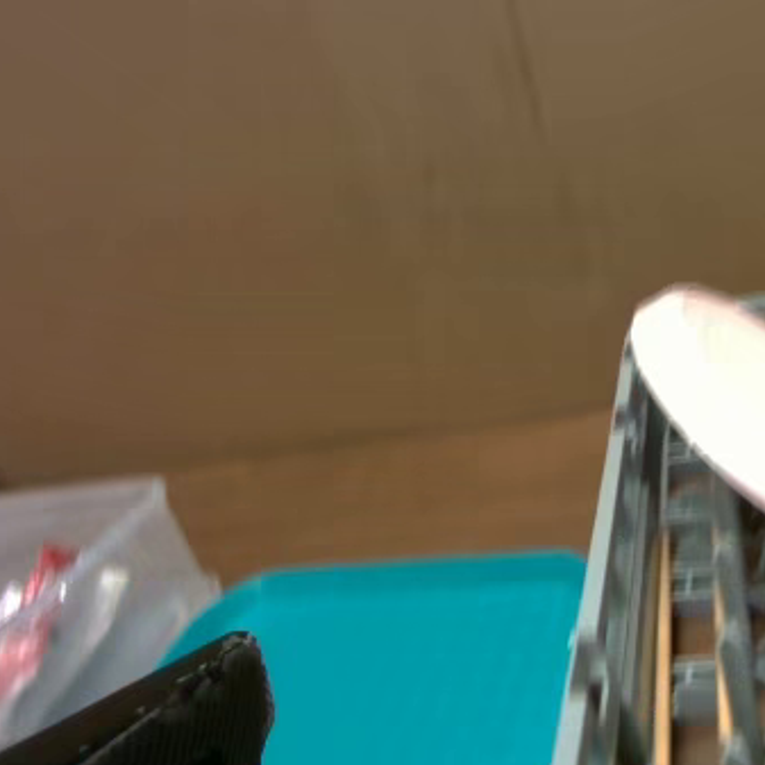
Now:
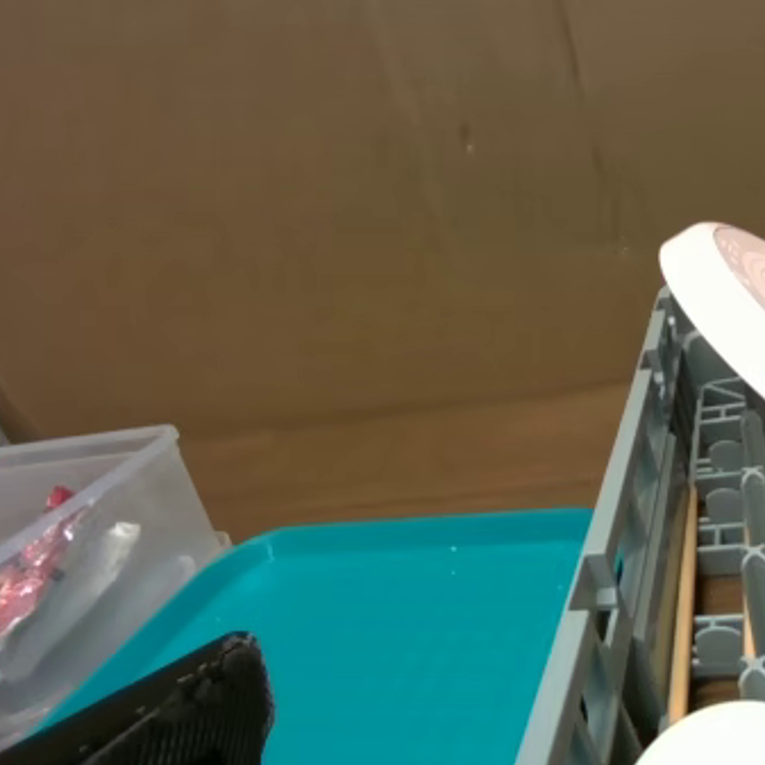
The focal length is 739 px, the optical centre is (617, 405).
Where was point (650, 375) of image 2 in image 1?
[623, 435]
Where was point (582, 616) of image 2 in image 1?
[581, 701]
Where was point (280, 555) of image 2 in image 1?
[272, 597]
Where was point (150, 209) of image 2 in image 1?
[114, 247]
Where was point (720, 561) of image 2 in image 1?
[693, 608]
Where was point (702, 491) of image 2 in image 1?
[673, 534]
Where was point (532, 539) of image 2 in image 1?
[515, 579]
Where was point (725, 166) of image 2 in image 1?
[686, 211]
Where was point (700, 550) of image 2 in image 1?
[674, 596]
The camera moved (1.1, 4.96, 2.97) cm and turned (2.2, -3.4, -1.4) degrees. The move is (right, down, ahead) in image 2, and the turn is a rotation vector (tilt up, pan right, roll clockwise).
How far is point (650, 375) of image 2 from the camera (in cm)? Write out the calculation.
Same point in image 1: (623, 435)
Lens distortion: small
Corrected for the turn = (623, 435) rotated by (-2.2, 3.4, 1.4) degrees = (666, 464)
Shift in y = 464 − 375 = 89 px
Pixels from centre = 464 − 405 = 59 px
Depth = (focal length × move down − pixels from centre × move ahead) ÷ shift = (739 × 4.96 − 59 × 2.97) ÷ 89 = (3665.44 − 175.23) ÷ 89 = 3490.21 ÷ 89 = 39.2 cm
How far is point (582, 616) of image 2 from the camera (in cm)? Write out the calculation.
Same point in image 1: (581, 701)
Lens distortion: small
Corrected for the turn = (581, 701) rotated by (-2.2, 3.4, 1.4) degrees = (617, 734)
Shift in y = 734 − 616 = 118 px
Pixels from centre = 734 − 405 = 329 px
Depth = (focal length × move down − pixels from centre × move ahead) ÷ shift = (739 × 4.96 − 329 × 2.97) ÷ 118 = (3665.44 − 977.13) ÷ 118 = 2688.31 ÷ 118 = 22.8 cm
